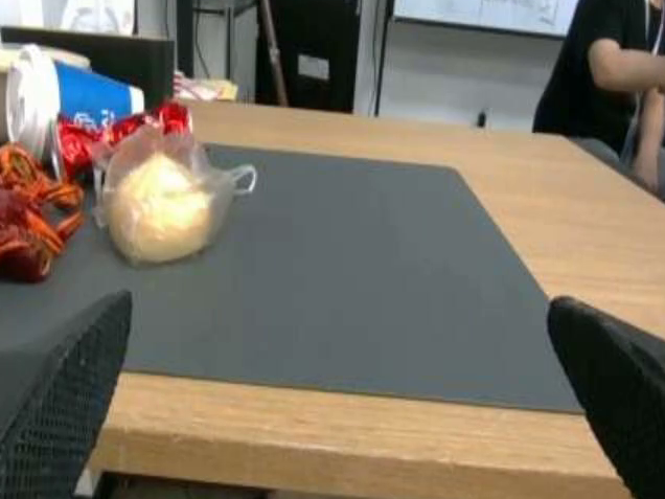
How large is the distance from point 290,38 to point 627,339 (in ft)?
9.10

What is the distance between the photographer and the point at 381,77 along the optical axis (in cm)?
258.5

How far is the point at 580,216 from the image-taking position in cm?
49.6

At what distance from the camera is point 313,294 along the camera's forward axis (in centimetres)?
33.4

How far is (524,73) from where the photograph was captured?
9.589ft

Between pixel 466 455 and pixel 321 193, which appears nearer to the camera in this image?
pixel 466 455

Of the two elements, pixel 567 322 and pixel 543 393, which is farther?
pixel 543 393

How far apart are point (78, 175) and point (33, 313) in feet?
0.58

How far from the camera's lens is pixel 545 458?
0.754ft

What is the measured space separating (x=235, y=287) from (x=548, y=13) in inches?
105.63

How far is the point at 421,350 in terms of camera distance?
291 millimetres

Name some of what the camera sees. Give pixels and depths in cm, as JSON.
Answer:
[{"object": "dark mat", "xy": [336, 274], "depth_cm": 36.2}]

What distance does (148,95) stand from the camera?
722 millimetres

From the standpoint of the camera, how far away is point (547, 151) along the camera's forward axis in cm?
70.6

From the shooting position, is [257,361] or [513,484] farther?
[257,361]

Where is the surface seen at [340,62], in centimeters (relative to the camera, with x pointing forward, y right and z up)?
(275.4, 3.7, 74.5)

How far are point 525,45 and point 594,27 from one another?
130.1 cm

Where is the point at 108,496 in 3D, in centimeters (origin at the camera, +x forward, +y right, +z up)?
(111.2, -52.0, -43.0)
